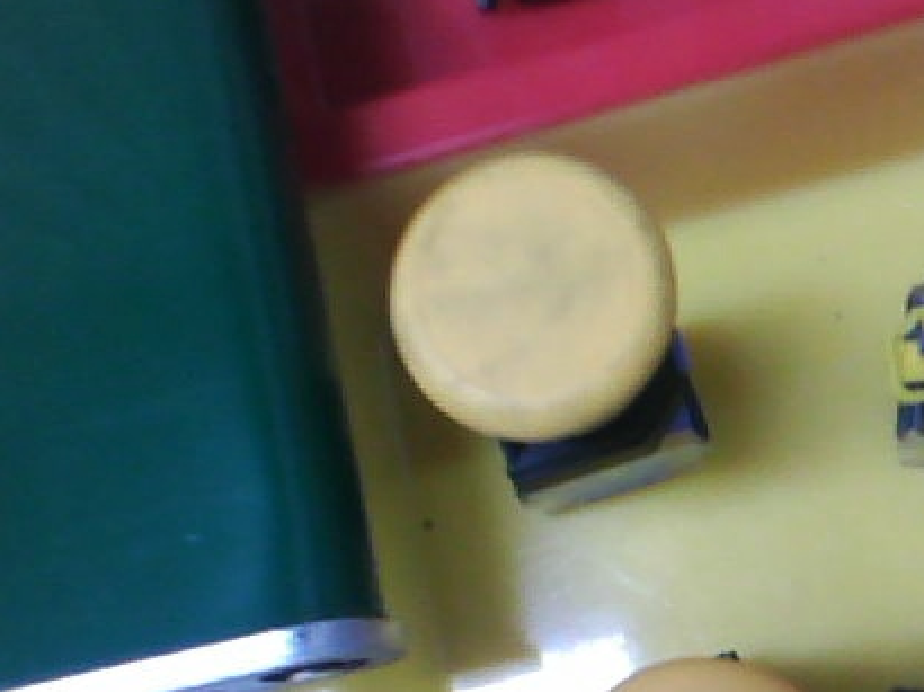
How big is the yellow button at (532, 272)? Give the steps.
Real span ≈ 3.9 cm
Opposite edges: (532, 154), (532, 440)
Span in the image = 440 − 154 = 286 px
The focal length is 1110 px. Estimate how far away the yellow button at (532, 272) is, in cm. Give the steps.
Depth = focal length × real span ÷ span in the image = 1110 × 3.9 ÷ 286 = 15.1 cm
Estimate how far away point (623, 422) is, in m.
0.184
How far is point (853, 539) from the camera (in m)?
0.212
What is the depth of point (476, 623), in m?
0.219
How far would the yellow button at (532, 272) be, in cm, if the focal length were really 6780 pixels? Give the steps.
Depth = focal length × real span ÷ span in the image = 6780 × 3.9 ÷ 286 = 92.5 cm
